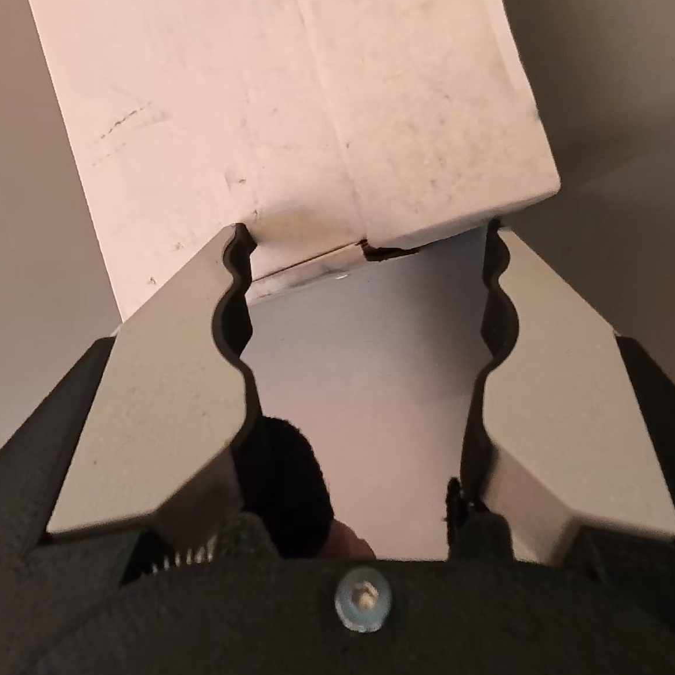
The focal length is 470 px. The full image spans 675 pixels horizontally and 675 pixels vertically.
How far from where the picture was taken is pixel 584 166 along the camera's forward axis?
0.143 metres

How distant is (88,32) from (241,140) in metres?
0.076

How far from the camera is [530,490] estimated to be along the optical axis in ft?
0.218

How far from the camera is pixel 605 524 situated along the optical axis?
0.062 m

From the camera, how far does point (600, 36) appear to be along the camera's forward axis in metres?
0.132

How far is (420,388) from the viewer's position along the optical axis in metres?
0.186

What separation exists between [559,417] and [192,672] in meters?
0.057

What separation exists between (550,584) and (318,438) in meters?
0.163

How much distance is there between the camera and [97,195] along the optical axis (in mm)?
170

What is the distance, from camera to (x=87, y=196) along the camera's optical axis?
0.172 metres

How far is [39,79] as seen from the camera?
0.246 meters

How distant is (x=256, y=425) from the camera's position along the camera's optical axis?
0.259 ft

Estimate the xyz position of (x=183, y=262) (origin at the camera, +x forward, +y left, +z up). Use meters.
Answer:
(0.160, 0.052, 0.027)

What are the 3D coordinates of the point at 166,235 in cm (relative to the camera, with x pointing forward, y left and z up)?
(16.1, 5.8, 3.6)

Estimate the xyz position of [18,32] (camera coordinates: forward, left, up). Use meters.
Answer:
(0.246, 0.173, 0.168)
